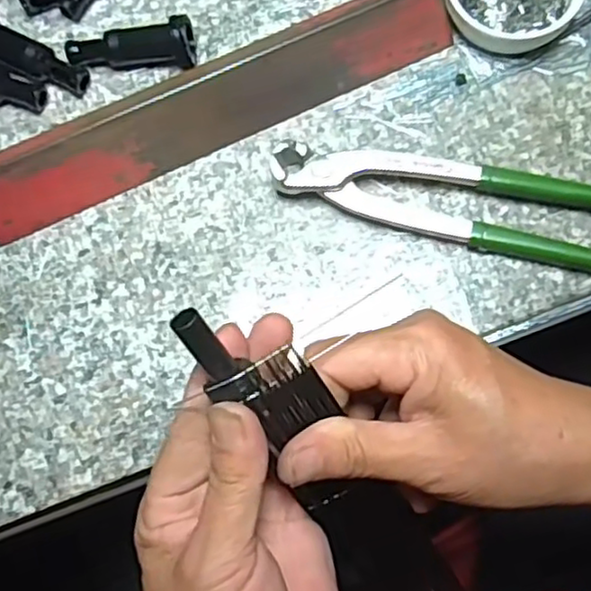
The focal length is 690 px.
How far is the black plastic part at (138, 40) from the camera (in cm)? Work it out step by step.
Endpoints: (69, 63), (195, 37)
Physical span ≈ 6.8 cm
Span in pixels = √((195 − 69)² + (63 − 37)²) = 129 px
Depth = focal length × physical span / span in pixels = 690 × 6.8 / 129 = 36.4 cm
